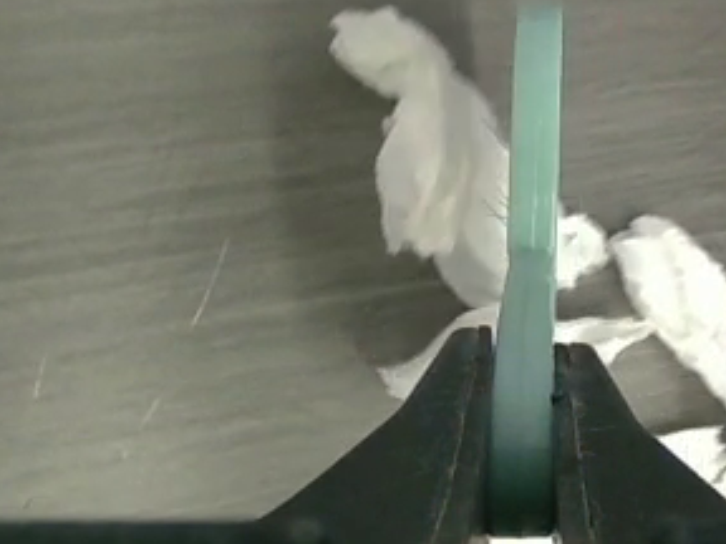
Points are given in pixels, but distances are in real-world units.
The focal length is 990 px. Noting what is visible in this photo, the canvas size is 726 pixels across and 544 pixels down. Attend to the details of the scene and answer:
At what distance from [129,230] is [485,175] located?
0.364 feet

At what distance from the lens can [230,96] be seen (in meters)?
0.32

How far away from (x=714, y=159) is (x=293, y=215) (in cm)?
15.2

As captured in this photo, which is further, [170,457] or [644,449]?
[170,457]

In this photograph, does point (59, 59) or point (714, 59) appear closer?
point (59, 59)

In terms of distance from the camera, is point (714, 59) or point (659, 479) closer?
point (659, 479)

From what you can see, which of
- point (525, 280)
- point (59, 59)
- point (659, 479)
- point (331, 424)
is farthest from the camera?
point (331, 424)

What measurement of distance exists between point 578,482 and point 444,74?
240mm

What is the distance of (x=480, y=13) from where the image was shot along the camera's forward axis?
1.071 feet

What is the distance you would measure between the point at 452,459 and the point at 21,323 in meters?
0.24

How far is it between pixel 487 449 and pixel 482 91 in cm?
23.8

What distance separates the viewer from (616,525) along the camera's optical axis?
7.5cm

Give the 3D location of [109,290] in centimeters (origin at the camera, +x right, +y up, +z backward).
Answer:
(-7.4, -0.5, -31.2)

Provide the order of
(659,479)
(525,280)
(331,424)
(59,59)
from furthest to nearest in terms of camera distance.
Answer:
(331,424) → (59,59) → (525,280) → (659,479)

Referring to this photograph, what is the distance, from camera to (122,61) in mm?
309

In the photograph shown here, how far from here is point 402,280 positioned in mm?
327

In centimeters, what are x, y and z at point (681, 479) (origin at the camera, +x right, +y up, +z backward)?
(2.9, -1.9, -8.6)

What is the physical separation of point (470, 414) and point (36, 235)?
0.23m

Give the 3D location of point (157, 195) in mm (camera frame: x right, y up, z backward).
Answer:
(-61, 24, -313)

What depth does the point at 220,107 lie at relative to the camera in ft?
1.03

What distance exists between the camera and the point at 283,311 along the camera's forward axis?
12.66 inches

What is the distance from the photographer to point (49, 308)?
1.017ft

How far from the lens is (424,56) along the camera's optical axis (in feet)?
1.01
